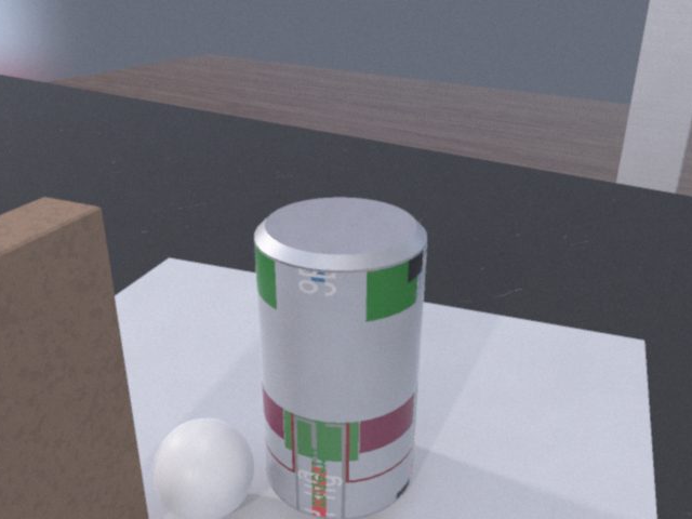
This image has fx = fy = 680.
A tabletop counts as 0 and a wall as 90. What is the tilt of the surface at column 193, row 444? Around 22°.
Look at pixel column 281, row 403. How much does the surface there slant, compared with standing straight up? Around 0°.
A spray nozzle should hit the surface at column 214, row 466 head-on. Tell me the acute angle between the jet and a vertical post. Around 49°.
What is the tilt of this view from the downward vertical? Around 65°.
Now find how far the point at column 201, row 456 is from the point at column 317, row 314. Around 7.8 cm.
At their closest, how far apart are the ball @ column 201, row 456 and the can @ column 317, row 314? Around 0.7 cm.
